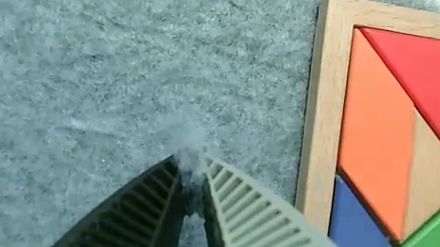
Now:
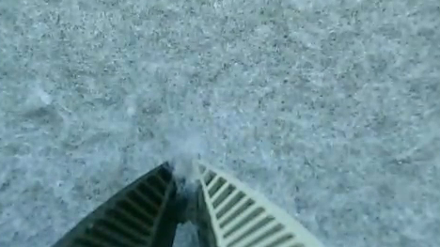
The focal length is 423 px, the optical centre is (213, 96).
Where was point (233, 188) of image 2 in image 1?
on the gripper
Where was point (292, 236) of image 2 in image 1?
on the gripper
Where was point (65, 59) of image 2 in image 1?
out of view
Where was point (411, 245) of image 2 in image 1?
out of view
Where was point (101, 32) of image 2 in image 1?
out of view
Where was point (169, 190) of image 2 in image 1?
on the gripper
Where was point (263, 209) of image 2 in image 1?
on the gripper
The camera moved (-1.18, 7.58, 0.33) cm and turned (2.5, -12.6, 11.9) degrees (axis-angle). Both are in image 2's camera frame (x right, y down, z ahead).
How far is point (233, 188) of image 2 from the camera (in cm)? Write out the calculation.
In image 1: it moves with the camera, so can't triangulate
Depth: about 11.1 cm
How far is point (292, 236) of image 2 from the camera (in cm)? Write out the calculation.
In image 1: it moves with the camera, so can't triangulate
Depth: about 9.0 cm
